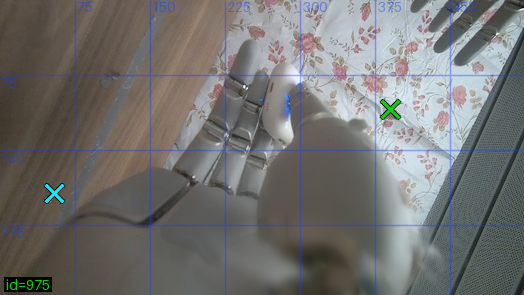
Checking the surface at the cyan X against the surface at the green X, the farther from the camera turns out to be the surface at the green X.
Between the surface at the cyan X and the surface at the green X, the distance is 30.2 inches.
